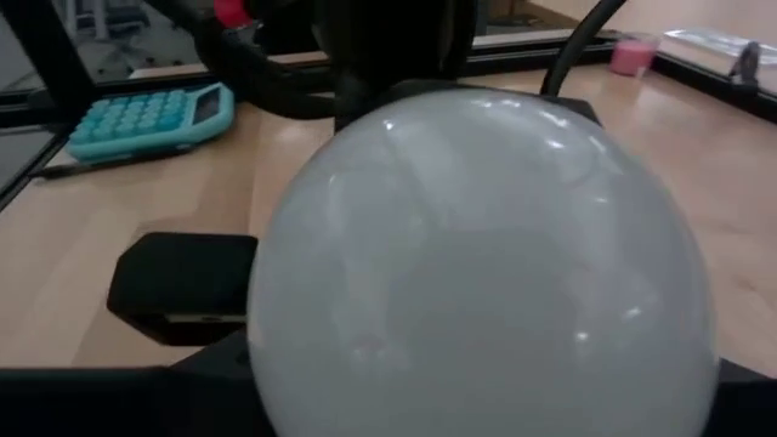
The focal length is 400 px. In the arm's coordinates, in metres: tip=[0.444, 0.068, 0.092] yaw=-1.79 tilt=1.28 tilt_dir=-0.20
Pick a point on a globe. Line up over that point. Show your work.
Globe: pixel (478, 295)
Going straight down, the gripper lands: below the picture
Error right in the picture: about 0.003 m
Error up in the picture: about -0.041 m, ignoring height (the point only appears above the landing spot because of the viewpoint)
Picture right, in the arm's axes = (cos(yaw), sin(yaw)) = (cos(-1.79), sin(-1.79)) = (-0.217, -0.976)
Picture up, in the arm's axes = (-sin(yaw), cos(yaw)) = (0.976, -0.217)
Move = error right * picture right + error up * picture up = 0.003 * (-0.217, -0.976) + (-0.041) * (0.976, -0.217) = (-0.041, 0.006) m
New position = tip + move = (0.444, 0.068) + (-0.041, 0.006) = (0.403, 0.074) m
Length of the move = sqrt((-0.041)^2 + 0.006^2) = 0.041 m
Lined up already (within 0.02 m)? 0.041 >= 0.02, so no
